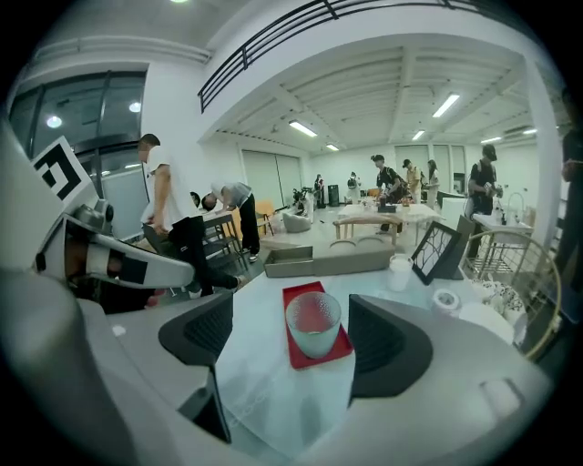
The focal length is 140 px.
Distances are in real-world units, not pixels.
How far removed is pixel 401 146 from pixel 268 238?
5381mm

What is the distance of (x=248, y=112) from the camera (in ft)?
7.136

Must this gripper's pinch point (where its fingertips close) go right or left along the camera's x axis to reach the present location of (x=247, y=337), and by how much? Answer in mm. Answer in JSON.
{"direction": "left", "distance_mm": 79}

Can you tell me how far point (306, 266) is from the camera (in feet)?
1.285

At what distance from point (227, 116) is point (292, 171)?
3.641 metres

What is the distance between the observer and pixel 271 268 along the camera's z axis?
0.411 m

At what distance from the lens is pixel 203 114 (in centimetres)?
201.5

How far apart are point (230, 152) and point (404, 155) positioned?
5468 millimetres

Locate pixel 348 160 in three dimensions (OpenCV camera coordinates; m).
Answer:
(2.160, -2.601, 4.613)

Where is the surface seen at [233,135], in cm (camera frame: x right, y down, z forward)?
(-147.1, -247.0, 301.8)

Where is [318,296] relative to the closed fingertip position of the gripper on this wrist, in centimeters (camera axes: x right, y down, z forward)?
(4.9, 4.8, 9.0)

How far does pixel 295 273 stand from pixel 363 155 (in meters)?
5.484

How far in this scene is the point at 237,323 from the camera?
0.864 feet

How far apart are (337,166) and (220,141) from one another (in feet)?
13.382

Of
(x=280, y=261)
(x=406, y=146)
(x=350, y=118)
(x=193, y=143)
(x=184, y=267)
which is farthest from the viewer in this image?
(x=406, y=146)

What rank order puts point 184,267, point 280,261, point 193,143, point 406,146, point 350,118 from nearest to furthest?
point 184,267
point 280,261
point 193,143
point 350,118
point 406,146

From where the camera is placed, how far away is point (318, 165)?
5257 mm

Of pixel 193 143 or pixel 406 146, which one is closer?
pixel 193 143

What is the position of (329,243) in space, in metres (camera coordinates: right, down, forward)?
(0.128, 0.044, 0.445)

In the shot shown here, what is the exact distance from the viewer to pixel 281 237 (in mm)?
3396

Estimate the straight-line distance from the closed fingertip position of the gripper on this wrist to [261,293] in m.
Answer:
0.289

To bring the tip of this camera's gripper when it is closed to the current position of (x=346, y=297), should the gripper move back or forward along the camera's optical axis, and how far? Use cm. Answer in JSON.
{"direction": "forward", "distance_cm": 19.2}

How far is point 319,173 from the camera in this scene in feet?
17.417

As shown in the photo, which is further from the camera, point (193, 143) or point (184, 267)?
point (193, 143)

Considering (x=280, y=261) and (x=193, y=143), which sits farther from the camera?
(x=193, y=143)

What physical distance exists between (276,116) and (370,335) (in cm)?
351.3

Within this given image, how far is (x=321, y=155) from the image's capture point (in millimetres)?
5090
